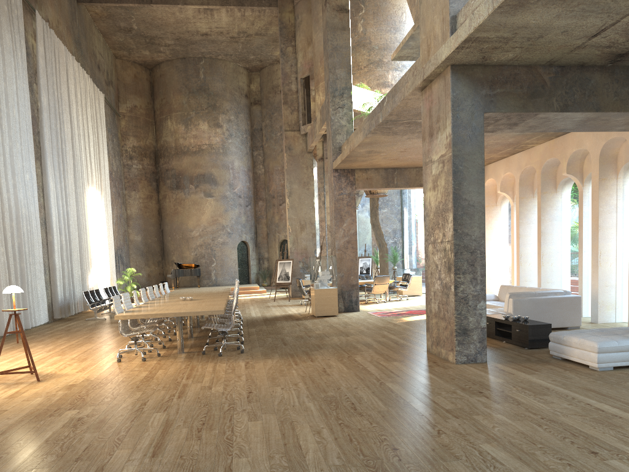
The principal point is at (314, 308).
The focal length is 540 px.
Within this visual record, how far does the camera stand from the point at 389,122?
9.65 meters

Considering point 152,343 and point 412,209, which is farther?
point 412,209

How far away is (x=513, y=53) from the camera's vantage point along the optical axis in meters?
6.53

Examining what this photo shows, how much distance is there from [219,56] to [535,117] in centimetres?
2281

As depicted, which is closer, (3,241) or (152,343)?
(152,343)

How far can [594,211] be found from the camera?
10.5 meters

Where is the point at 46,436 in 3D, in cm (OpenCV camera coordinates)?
(-237, 113, 477)

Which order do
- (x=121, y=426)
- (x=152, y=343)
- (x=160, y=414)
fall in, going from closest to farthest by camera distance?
(x=121, y=426)
(x=160, y=414)
(x=152, y=343)

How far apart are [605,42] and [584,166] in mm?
5473

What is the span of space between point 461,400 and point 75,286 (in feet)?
48.5

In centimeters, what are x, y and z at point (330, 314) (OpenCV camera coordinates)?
(40, 15, 1380)

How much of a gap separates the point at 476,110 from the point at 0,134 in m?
10.8

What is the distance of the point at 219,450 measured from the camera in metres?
4.25

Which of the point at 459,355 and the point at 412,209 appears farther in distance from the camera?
the point at 412,209

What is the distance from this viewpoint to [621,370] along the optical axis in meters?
6.41

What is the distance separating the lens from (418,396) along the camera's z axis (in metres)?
5.64

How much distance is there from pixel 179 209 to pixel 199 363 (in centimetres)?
2074

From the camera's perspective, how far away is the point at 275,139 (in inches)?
1106

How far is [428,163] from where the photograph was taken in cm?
779

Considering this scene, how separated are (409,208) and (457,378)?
87.8 ft

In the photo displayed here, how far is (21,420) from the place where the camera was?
532 cm

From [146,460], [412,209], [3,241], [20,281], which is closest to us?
[146,460]

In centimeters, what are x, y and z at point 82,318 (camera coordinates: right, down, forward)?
(-696, 29, 1616)
